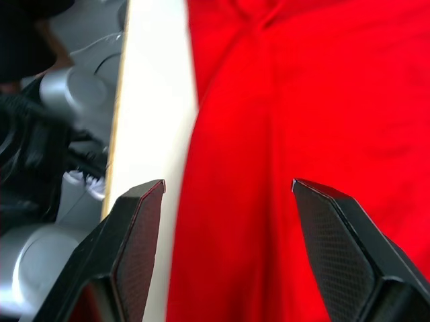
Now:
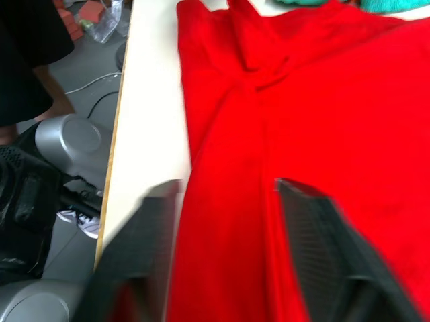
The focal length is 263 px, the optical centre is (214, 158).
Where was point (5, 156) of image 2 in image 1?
[12, 105]
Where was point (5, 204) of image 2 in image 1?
[16, 150]
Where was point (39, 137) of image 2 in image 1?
[44, 89]
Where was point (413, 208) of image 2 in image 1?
[415, 153]
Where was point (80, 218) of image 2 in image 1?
[87, 179]
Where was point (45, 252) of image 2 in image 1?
[56, 200]
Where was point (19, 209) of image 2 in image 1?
[30, 156]
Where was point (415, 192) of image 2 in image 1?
[419, 138]
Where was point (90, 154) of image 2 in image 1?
[96, 108]
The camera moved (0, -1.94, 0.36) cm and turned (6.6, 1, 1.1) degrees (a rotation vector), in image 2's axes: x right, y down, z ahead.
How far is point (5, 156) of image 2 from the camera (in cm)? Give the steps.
Match in image 1: (12, 105)
Lens distortion: too large to triangulate
Estimated depth ≈ 27.7 cm
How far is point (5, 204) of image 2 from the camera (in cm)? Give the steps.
Match in image 1: (16, 150)
Lens distortion: too large to triangulate
Estimated depth ≈ 24.5 cm
